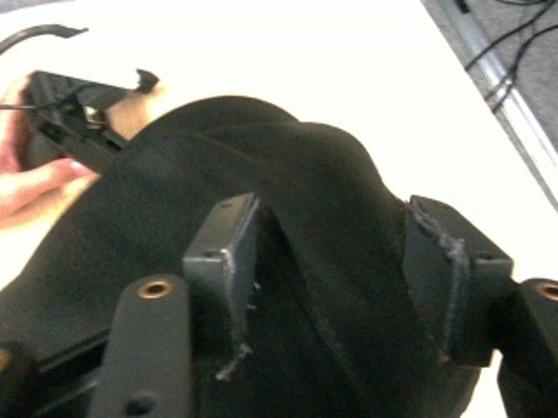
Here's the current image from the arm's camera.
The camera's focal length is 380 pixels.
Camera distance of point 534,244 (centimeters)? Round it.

28 cm from the camera.

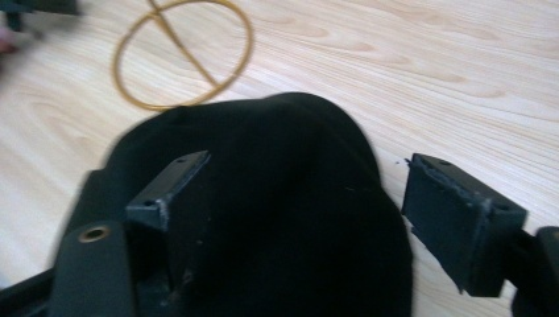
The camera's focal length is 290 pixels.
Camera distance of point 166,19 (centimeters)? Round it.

35 cm from the camera.

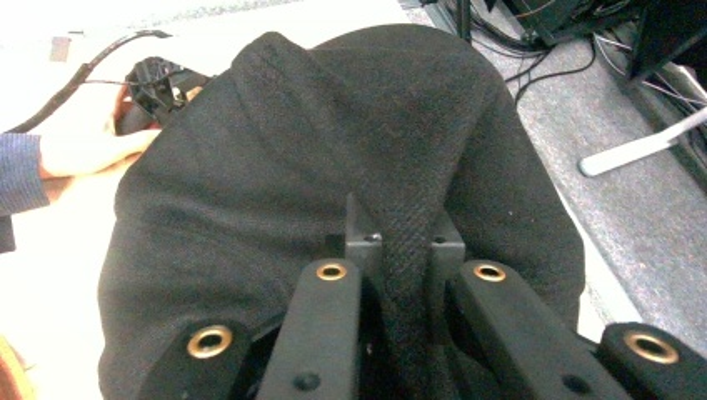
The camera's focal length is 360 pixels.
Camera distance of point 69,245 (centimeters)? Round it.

40 cm from the camera.

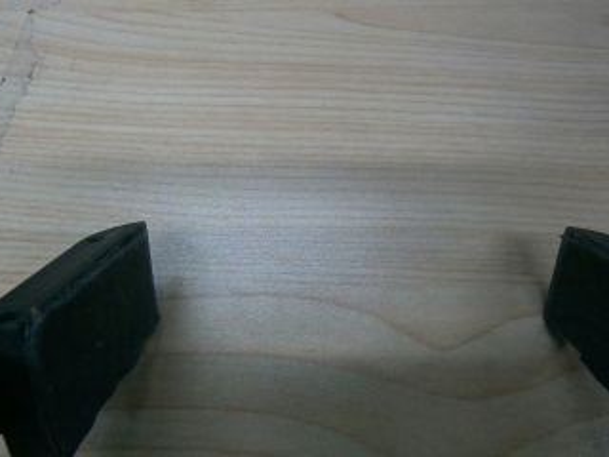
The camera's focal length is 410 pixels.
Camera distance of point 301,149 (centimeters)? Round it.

11 cm from the camera.

